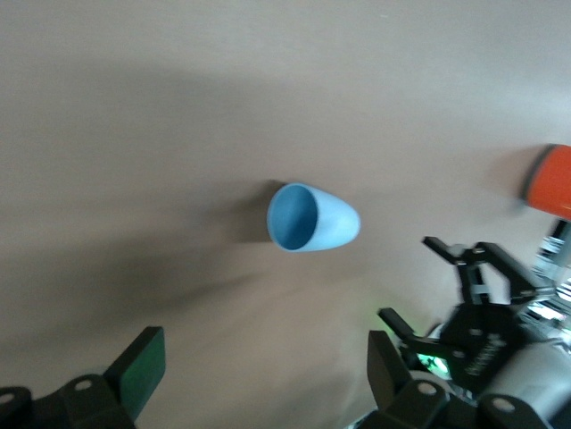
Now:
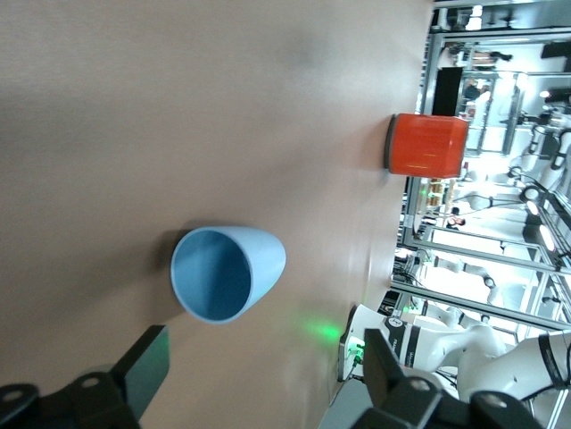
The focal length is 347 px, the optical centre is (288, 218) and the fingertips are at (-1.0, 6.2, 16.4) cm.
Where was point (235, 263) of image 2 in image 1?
[311, 214]
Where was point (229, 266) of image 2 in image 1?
[308, 217]
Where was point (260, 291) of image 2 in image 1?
[325, 242]
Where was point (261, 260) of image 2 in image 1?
[332, 219]
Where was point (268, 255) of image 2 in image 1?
[341, 219]
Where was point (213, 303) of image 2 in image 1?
[291, 241]
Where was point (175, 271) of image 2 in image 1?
[271, 209]
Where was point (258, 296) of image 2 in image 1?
[322, 244]
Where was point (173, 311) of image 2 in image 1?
[262, 236]
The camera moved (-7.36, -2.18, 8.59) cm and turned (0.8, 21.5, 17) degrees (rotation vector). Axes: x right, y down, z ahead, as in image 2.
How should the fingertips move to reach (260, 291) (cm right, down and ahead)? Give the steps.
In image 1: (325, 242)
Lens distortion: small
Corrected for the turn = (325, 242) rotated by (-0.8, -21.5, -17) degrees = (201, 255)
Shift in x = 201 − 260 = -59 px
Pixels from centre = 201 − 288 = -87 px
Depth = (focal length × move right − pixels from centre × move ahead) ÷ shift = (347 × (-7.36) − (-87) × 8.59) ÷ (-59) = (-2553.92 − (-747.33)) ÷ (-59) = -1806.59 ÷ (-59) = 30.6 cm
Right of the camera = (x − centre x) × depth ÷ focal length = (260 − 288) × 30.6 ÷ 347 = -2.5 cm
Down from the camera = (y − centre y) × depth ÷ focal length = (291 − 218) × 30.6 ÷ 347 = 6.4 cm
From the fingertips = (right, down, depth) − fingertips = (-2.5, 6.4, 30.6) − (-1.0, 6.2, 16.4) = (-1.5, 0.2, 14.2) cm
Between the fingers? no
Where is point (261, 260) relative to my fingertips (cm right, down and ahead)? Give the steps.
In image 1: (332, 219)
Lens distortion: small
Corrected for the turn = (332, 219) rotated by (-0.8, -21.5, -17) degrees = (201, 230)
Shift in x = 201 − 261 = -60 px
Pixels from centre = 201 − 288 = -87 px
Depth = (focal length × move right − pixels from centre × move ahead) ÷ shift = (347 × (-7.36) − (-87) × 8.59) ÷ (-60) = (-2553.92 − (-747.33)) ÷ (-60) = -1806.59 ÷ (-60) = 30.1 cm
Right of the camera = (x − centre x) × depth ÷ focal length = (261 − 288) × 30.1 ÷ 347 = -2.3 cm
Down from the camera = (y − centre y) × depth ÷ focal length = (260 − 218) × 30.1 ÷ 347 = 3.6 cm
From the fingertips = (right, down, depth) − fingertips = (-2.3, 3.6, 30.1) − (-1.0, 6.2, 16.4) = (-1.3, -2.6, 13.7) cm
Between the fingers? no
